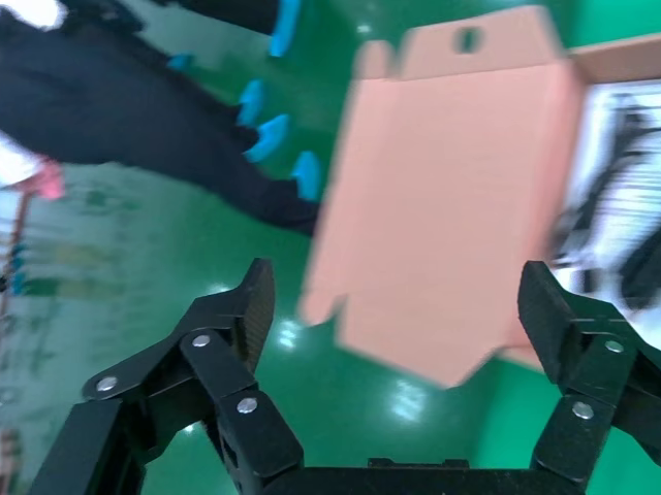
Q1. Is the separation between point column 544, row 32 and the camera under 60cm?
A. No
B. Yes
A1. B

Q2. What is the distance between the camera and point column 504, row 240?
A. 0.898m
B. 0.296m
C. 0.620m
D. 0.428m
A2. B

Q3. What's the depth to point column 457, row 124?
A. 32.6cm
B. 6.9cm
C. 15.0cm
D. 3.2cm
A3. A

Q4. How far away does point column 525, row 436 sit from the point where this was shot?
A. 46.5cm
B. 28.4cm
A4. B

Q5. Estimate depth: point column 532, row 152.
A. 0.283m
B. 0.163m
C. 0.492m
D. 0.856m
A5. A

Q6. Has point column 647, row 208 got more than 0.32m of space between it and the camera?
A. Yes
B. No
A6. B

